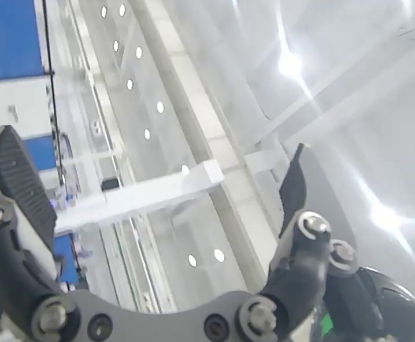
Q: Say the depth of the point at <144, 128>.
A: 22.5 ft
Q: Could you tell me how far apart the point at <21, 84> and the point at <194, 316> really are?
A: 11.4 ft
Q: Which is more close to camera, the point at <194, 316> or the point at <21, 84>?
A: the point at <194, 316>
Q: Need depth of the point at <119, 81> from the camera.
A: 22.2 ft
